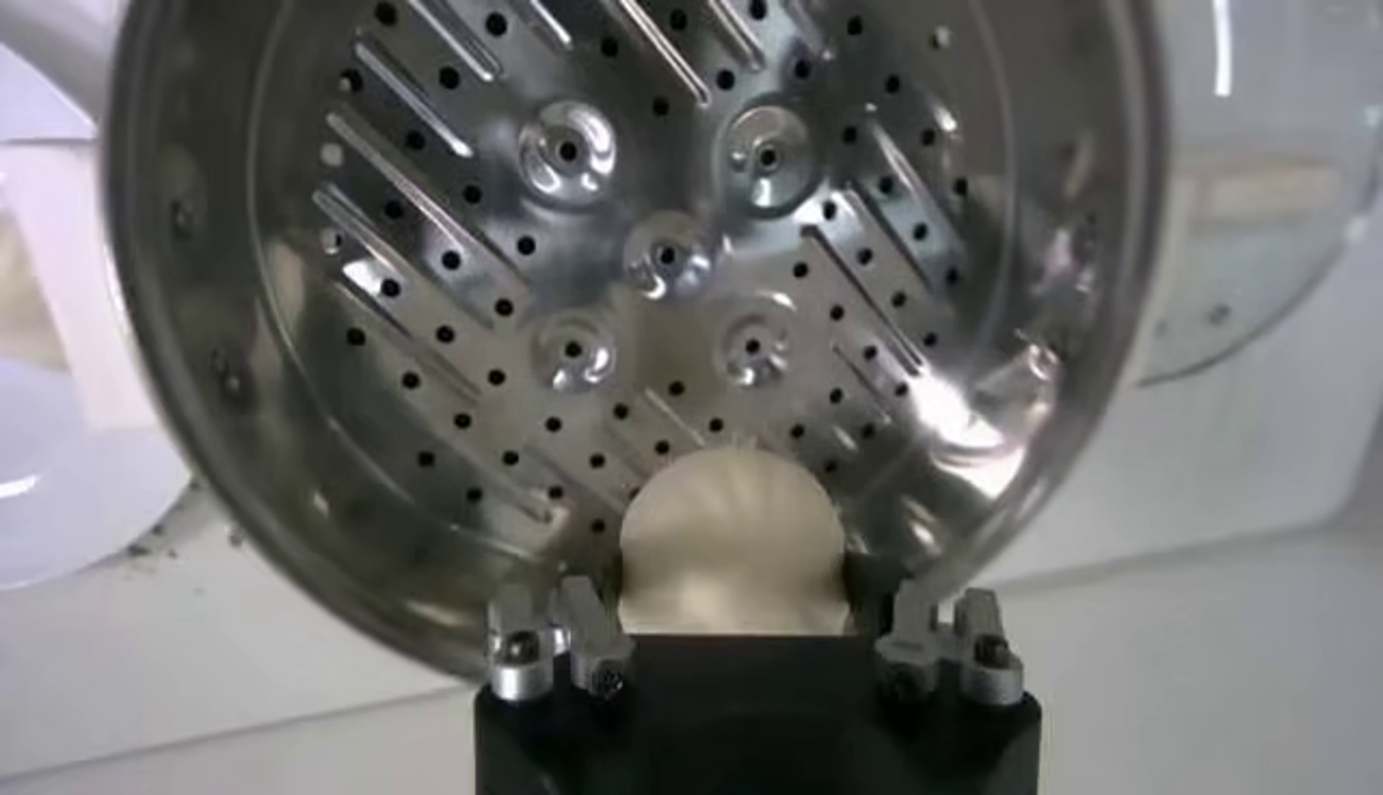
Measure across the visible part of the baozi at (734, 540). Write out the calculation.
Real size ≈ 7.4 cm
Opposite edges: (621, 544), (843, 537)
Apparent size = √((843 − 621)² + (544 − 537)²) = 222 px
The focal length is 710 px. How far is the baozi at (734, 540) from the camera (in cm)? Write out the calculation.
Depth = focal length × real size ÷ apparent size = 710 × 7.4 ÷ 222 = 23.7 cm
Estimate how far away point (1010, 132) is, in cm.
26.7
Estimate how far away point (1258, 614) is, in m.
0.532
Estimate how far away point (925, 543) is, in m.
0.267
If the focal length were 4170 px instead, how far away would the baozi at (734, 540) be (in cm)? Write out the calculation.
Depth = focal length × real size ÷ apparent size = 4170 × 7.4 ÷ 222 = 139.0 cm
